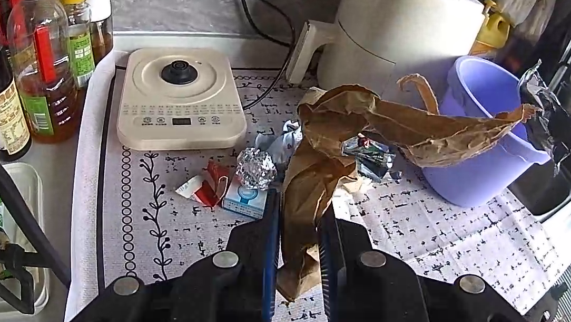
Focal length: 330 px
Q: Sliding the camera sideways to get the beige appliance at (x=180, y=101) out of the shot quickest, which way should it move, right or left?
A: Right
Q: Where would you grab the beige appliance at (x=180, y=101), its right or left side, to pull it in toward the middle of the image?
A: Right
